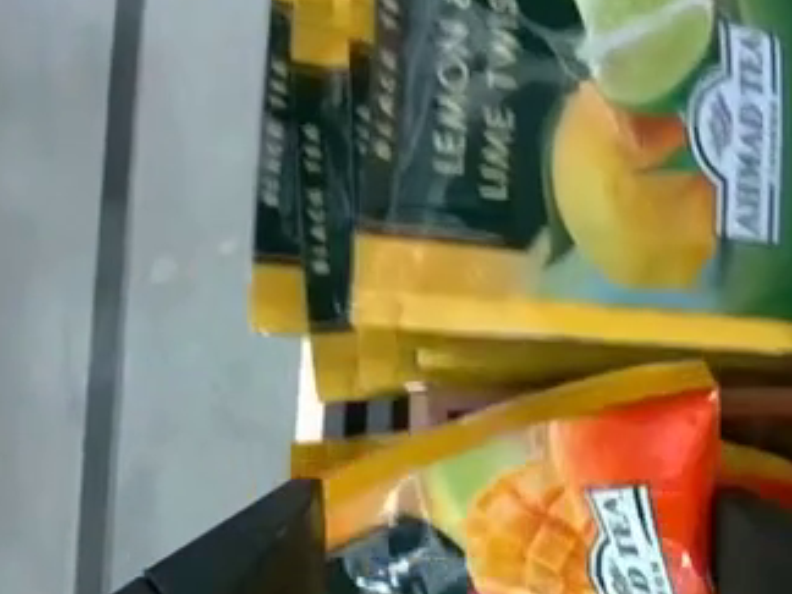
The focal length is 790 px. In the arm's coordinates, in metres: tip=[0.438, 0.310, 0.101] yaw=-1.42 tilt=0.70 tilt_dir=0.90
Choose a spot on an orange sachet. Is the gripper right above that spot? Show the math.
Orange sachet: at (570, 592)
Where the gripper would land: (542, 516)
Offset right in the picture ≈ 0.003 m
Offset up in the picture ≈ -0.011 m
Picture right, in the arm's axes = (cos(yaw), sin(yaw)) = (cos(-1.42), sin(-1.42)) = (0.150, -0.989)
Picture up, in the arm's axes = (-sin(yaw), cos(yaw)) = (0.989, 0.150)
Move = offset right × picture right + offset up × picture up = 0.003 × (0.150, -0.989) + (-0.011) × (0.989, 0.150) = (-0.010, -0.005) m
New position = tip + move = (0.438, 0.310) + (-0.010, -0.005) = (0.428, 0.305) m
Distance to move = √((-0.010)² + (-0.005)²) = 0.011 m
Lined up (within 0.02 m)? 0.011 < 0.02, so yes
